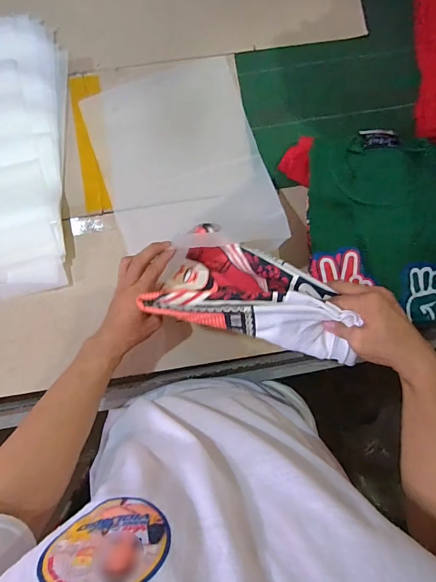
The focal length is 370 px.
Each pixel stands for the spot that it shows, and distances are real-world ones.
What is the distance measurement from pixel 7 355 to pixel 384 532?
1.776 ft

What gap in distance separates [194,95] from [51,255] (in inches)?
13.57

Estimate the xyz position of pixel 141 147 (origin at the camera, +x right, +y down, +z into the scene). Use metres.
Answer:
(-0.124, -0.229, 0.598)

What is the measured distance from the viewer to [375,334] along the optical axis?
394 millimetres

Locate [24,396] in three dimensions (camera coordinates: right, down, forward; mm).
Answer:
(-301, 166, 568)

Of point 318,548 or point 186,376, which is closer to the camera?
point 318,548

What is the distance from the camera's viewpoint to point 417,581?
215 mm

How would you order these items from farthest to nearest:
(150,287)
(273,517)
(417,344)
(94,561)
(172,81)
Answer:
(172,81), (150,287), (417,344), (273,517), (94,561)

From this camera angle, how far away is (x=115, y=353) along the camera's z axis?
0.471 metres

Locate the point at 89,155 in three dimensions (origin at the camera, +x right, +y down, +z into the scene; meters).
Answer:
(-0.204, -0.213, 0.589)

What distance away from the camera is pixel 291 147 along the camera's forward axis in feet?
1.961

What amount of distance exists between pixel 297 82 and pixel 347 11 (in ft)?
0.457

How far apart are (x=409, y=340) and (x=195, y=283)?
27.3cm

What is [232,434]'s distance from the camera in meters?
0.380

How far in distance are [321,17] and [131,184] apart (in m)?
0.425

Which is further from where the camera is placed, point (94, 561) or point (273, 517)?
point (273, 517)

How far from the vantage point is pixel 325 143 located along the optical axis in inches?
21.81

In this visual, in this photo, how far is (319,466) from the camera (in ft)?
1.096

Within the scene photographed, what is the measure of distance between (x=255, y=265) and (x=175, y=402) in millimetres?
202

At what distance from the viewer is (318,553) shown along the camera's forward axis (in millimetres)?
232

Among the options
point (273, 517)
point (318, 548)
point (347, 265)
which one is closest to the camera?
point (318, 548)

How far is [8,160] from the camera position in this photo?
56.9 centimetres

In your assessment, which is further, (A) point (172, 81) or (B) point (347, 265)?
(A) point (172, 81)
